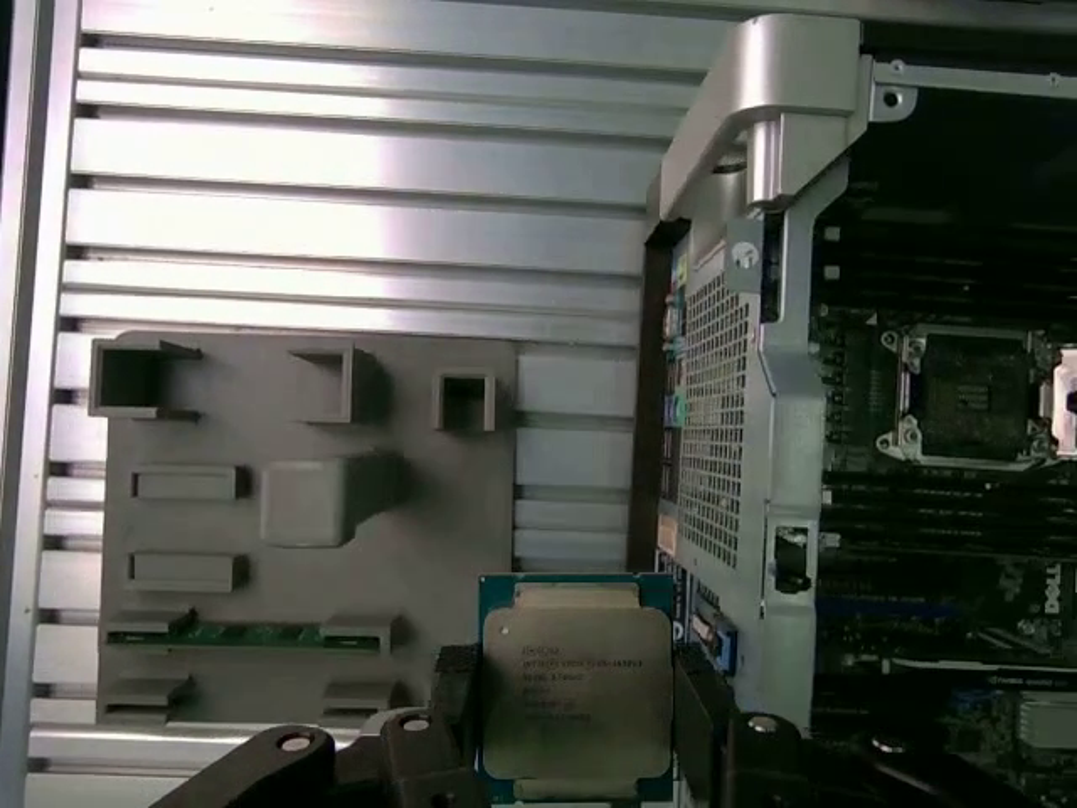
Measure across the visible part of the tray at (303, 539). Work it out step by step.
Physical span ≈ 21.8 cm
Edge pixels: (105, 526), (510, 532)
Span in the image = sqrt((510 - 105)^2 + (532 - 526)^2) = 405 px
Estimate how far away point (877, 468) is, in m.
0.353
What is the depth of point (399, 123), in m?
0.373
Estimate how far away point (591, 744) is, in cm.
14.9
